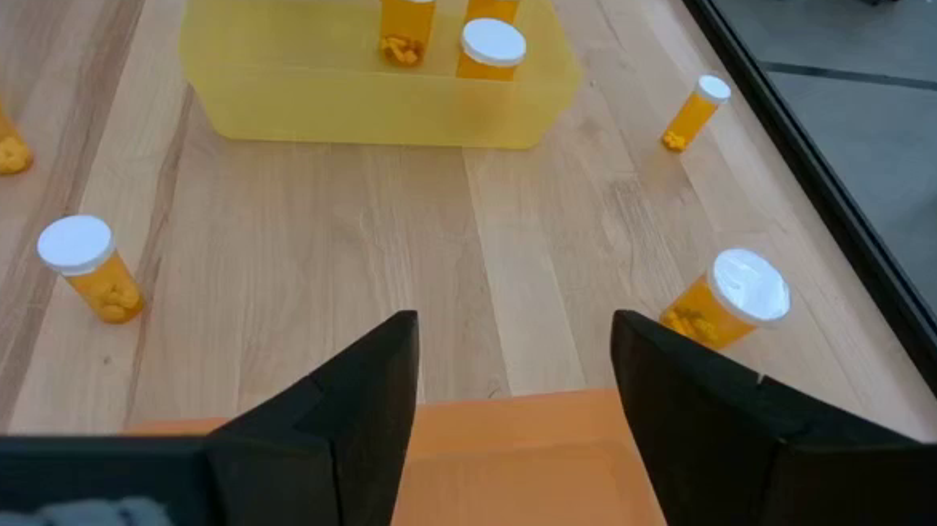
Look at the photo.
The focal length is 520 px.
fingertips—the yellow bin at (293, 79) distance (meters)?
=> Approximately 0.250 m
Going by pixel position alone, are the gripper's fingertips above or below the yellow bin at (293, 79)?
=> Below
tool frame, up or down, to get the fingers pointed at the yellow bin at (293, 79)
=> Up
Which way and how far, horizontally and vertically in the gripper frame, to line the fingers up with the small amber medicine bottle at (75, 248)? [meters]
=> 0.174 m left, 0.023 m down
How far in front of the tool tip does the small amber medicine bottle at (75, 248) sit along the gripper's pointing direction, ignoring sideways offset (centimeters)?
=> Approximately 10.5 cm
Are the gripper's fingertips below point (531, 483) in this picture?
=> No
